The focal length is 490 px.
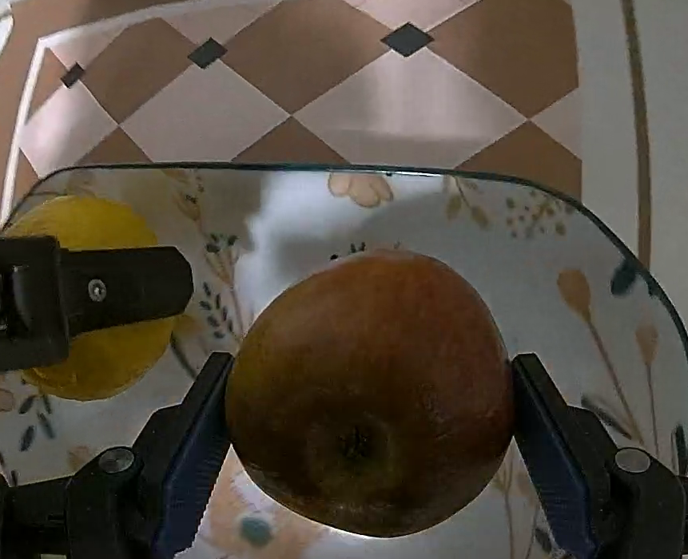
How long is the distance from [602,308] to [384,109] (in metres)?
0.097

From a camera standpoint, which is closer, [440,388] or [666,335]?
[440,388]

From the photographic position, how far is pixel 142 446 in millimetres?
79

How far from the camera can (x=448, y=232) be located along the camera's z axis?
5.42 inches

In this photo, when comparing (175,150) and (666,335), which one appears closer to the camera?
(666,335)

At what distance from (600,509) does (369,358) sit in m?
0.046

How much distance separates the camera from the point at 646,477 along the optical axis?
64 mm

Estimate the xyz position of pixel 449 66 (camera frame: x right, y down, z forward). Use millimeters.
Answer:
(36, -73, 156)

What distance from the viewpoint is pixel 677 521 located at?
2.11 inches

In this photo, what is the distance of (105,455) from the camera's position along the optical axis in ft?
0.245

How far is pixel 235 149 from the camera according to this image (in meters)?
0.177

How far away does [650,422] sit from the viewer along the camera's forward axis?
11.7 centimetres

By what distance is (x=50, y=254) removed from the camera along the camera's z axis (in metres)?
0.065

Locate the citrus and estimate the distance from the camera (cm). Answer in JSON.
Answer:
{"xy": [89, 227], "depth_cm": 12.5}

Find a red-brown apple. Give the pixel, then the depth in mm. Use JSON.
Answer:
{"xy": [367, 394], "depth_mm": 82}

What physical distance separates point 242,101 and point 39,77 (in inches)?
5.43

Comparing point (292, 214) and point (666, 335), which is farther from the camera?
point (292, 214)

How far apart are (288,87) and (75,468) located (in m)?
0.184

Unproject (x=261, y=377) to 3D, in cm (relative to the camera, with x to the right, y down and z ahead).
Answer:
(-1.5, 1.8, 9.0)
